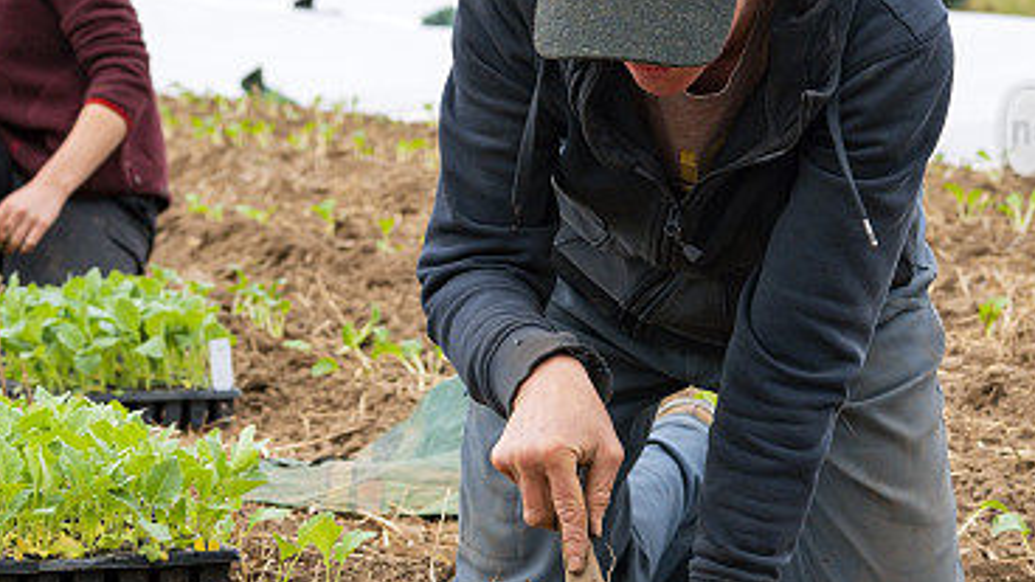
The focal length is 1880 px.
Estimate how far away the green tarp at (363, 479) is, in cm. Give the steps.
Opposite edges: (248, 498), (458, 498)
True size: about 37.1 cm
Size in the image = 458 - 248 = 210 px
Depth = focal length * true size / size in the image = 1880 * 37.1 / 210 = 332.1 cm
